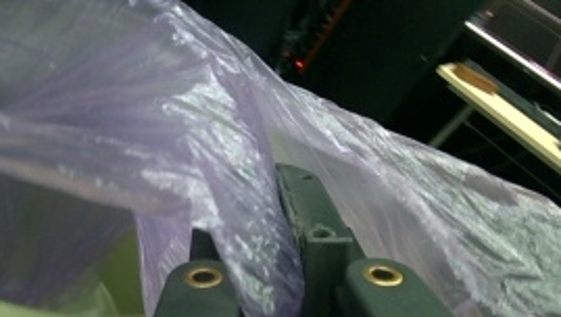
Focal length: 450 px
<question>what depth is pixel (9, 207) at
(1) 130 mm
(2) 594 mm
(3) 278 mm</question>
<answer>1</answer>
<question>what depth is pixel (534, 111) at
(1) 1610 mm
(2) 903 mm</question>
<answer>1</answer>
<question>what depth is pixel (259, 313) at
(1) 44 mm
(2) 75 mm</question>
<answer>2</answer>
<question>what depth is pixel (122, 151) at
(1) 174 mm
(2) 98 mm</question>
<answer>2</answer>
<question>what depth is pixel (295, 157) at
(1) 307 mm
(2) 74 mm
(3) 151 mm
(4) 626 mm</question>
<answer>3</answer>
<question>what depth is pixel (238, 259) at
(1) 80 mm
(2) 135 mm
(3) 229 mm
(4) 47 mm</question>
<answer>1</answer>
